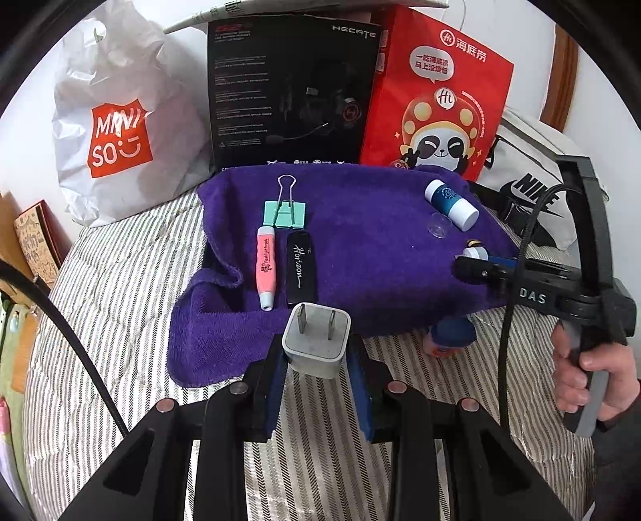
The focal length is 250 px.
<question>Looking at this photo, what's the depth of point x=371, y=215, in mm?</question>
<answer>About 275 mm.</answer>
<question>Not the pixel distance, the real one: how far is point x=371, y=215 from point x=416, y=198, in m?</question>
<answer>About 0.091 m.</answer>
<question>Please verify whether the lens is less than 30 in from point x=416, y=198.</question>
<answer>Yes.</answer>
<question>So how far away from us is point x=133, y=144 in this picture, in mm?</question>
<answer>About 174 mm.</answer>
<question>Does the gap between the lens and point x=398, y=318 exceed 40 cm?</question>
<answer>No.</answer>
